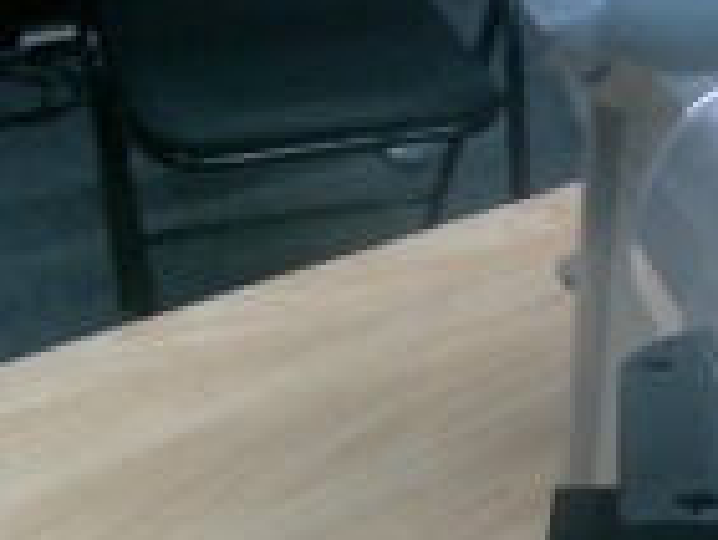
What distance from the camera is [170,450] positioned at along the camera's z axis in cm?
49.8

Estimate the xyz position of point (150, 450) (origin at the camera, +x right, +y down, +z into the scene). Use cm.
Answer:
(-8.5, 7.8, 49.8)

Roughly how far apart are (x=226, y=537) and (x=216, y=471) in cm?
3.8

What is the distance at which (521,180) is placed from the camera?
4.405 ft

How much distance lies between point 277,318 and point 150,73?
66.8 cm

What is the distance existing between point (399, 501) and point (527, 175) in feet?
2.95

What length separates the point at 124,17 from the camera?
1.30 meters

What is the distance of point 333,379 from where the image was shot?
0.53m

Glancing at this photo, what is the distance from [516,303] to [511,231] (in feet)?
0.23

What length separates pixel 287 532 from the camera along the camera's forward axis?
1.492 feet

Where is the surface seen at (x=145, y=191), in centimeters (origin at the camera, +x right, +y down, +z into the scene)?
(-29.3, -10.8, 174.1)

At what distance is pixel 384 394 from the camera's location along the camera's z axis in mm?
522

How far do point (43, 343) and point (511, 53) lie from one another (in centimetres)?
71.0

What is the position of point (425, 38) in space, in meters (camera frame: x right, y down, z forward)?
(0.079, -0.254, 1.270)

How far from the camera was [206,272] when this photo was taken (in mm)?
1583

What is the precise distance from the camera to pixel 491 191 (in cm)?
163.4

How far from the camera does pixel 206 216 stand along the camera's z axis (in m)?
1.69
